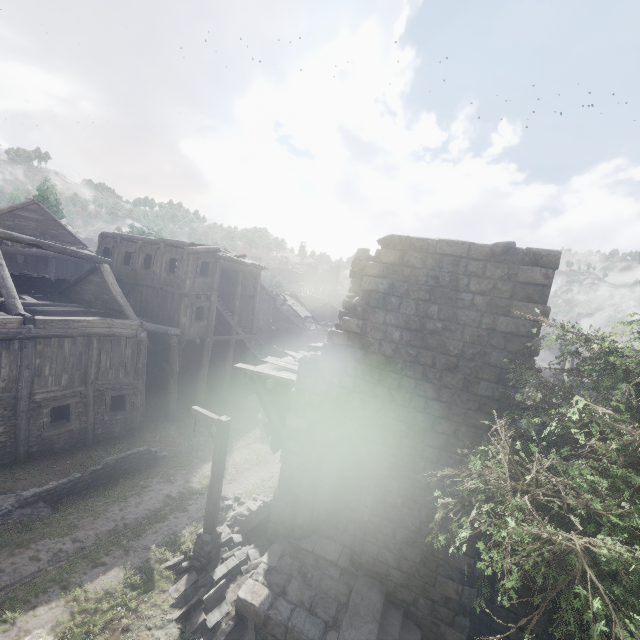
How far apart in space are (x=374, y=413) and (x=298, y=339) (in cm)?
2419

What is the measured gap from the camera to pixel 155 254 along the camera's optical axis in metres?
20.1

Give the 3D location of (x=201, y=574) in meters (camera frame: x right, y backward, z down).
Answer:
(-3.43, -9.27, 7.38)

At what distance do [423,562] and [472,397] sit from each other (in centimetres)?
478

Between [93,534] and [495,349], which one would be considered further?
[93,534]

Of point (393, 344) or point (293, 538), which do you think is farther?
point (293, 538)

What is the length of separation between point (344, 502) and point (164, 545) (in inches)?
248

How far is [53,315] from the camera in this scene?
590 inches

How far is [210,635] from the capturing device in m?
7.86

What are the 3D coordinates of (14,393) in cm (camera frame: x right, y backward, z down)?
(-1176, -1232, 283)

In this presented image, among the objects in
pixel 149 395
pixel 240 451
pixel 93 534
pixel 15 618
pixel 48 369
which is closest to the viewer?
pixel 15 618

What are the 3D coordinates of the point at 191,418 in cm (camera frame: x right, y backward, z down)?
(-804, -2002, 616)

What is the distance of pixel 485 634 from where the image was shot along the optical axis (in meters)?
9.24

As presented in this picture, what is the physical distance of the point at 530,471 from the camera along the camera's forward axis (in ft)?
13.1

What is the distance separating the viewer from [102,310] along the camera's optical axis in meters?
17.3

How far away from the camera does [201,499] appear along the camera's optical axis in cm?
1267

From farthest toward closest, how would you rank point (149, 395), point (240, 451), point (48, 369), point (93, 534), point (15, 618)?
point (149, 395) > point (240, 451) > point (48, 369) > point (93, 534) > point (15, 618)

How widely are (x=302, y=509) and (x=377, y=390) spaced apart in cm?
457

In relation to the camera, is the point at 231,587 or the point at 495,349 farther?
the point at 231,587

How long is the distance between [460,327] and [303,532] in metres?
7.95

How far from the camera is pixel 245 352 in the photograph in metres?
27.2

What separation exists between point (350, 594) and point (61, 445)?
44.2 ft

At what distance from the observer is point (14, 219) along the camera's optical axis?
25.5 m
